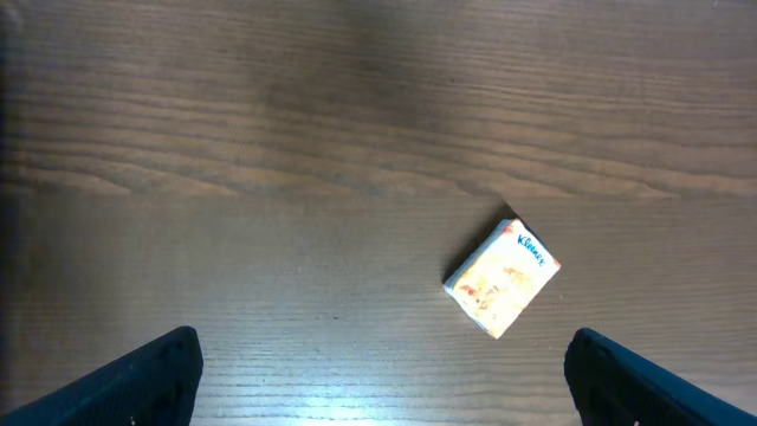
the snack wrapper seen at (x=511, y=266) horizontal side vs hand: right
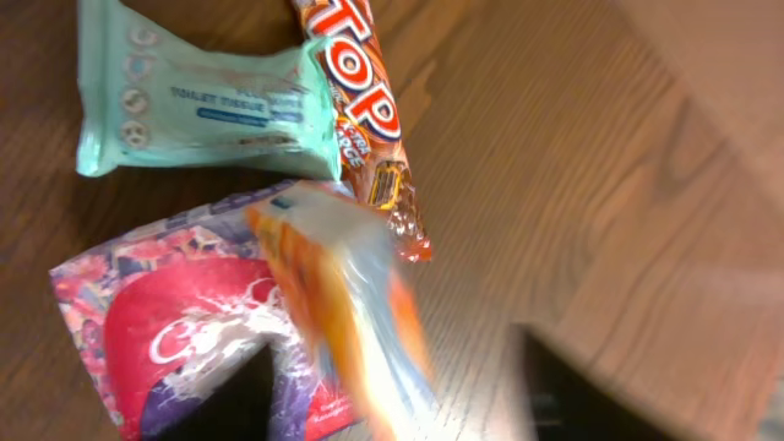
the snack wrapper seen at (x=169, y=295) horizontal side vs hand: left
